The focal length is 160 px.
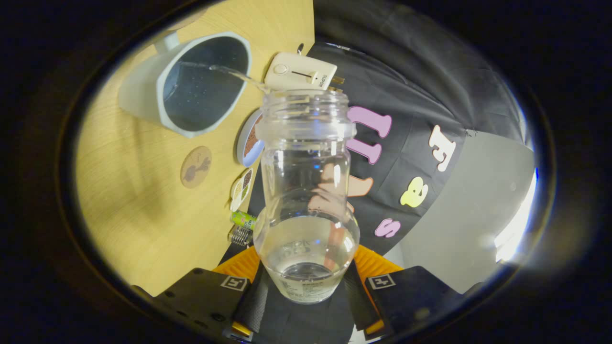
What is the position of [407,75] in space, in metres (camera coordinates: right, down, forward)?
(0.588, -0.714, 0.600)

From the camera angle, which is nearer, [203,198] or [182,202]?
[182,202]

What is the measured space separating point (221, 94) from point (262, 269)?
153 mm

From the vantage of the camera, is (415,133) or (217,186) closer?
(217,186)

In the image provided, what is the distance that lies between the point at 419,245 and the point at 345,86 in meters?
1.70

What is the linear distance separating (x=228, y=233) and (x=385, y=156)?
3.196 feet

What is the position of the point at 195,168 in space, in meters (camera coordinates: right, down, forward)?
(-0.211, -0.019, 0.231)

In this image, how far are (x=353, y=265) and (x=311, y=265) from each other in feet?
0.12

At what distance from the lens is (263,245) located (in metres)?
0.08

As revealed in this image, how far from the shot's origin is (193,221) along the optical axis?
283 millimetres

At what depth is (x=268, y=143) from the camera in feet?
0.22

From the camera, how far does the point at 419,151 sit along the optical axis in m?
0.86

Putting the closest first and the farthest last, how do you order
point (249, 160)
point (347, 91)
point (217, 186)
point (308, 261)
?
1. point (308, 261)
2. point (217, 186)
3. point (249, 160)
4. point (347, 91)

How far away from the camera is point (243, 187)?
0.59m

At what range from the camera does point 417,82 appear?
2.012ft

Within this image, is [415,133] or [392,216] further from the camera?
[392,216]

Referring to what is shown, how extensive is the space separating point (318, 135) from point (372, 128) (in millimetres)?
892

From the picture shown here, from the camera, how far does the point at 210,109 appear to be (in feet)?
0.30

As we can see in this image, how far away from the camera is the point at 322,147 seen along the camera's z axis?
6.5 cm

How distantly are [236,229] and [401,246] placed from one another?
5.205ft

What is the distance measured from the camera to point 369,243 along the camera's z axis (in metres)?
1.03

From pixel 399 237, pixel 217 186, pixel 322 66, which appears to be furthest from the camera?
pixel 399 237

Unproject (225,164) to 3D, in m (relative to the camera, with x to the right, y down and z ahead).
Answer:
(-0.222, -0.042, 0.369)
